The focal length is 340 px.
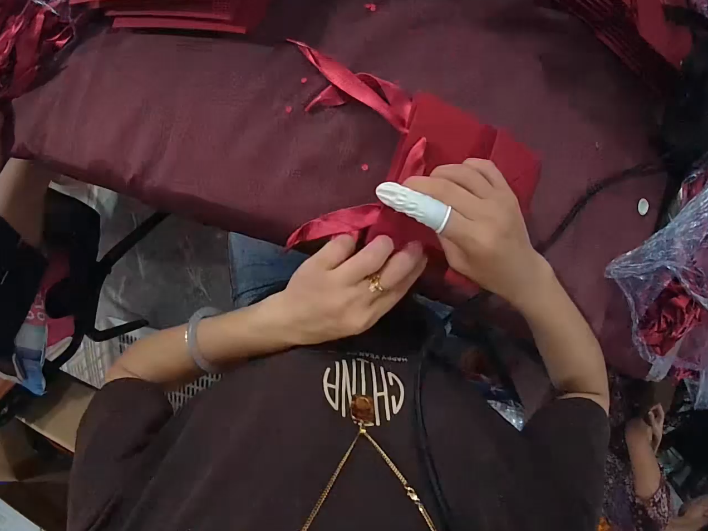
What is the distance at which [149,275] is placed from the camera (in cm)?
105.9

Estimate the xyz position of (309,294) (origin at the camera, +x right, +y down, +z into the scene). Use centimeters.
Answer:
(-3.4, 2.2, 25.8)

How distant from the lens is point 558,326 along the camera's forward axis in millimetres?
279

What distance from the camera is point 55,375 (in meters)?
0.568

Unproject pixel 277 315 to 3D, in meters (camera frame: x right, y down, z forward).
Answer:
(-0.061, 0.040, 0.268)

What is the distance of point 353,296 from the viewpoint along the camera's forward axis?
24.2cm

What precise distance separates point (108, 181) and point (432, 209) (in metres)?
0.295

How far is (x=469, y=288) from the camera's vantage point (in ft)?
1.086

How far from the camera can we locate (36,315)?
47.5 centimetres

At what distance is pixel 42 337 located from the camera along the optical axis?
49.3cm

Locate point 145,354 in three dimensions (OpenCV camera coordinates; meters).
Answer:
(-0.216, 0.093, 0.301)

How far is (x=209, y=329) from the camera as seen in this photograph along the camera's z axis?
0.281m

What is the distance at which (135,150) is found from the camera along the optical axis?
0.847 feet
